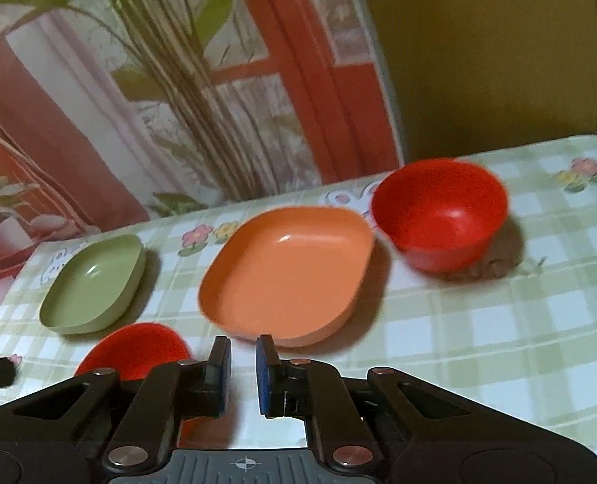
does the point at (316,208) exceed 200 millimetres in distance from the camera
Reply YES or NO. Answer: YES
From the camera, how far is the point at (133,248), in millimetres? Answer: 441 millimetres
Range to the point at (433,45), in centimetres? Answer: 37 centimetres
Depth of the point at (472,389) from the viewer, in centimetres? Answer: 23 centimetres
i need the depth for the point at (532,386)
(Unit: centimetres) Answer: 21 centimetres
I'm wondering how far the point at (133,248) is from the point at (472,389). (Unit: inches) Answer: 16 inches
